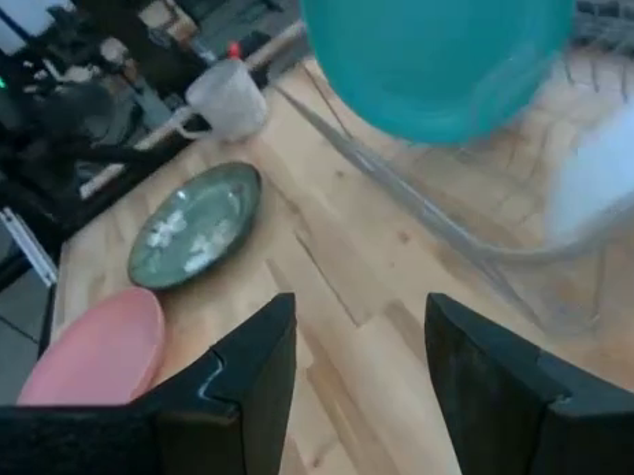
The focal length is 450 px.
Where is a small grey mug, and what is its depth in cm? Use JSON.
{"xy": [225, 93], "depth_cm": 65.7}
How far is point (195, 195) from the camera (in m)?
0.644
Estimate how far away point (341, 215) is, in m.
0.476
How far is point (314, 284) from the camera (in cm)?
43.1
